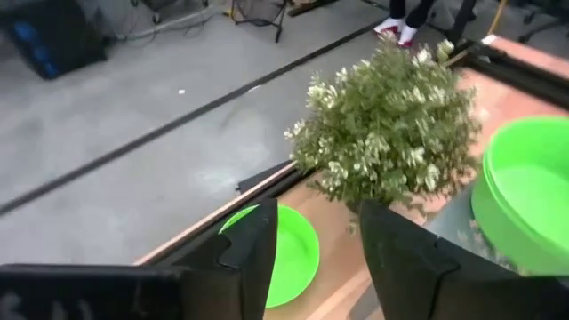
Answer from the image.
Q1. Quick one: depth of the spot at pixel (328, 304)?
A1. 0.33 meters

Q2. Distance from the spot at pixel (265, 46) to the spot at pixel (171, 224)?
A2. 1.64 meters

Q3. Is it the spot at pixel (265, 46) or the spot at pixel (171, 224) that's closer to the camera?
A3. the spot at pixel (171, 224)

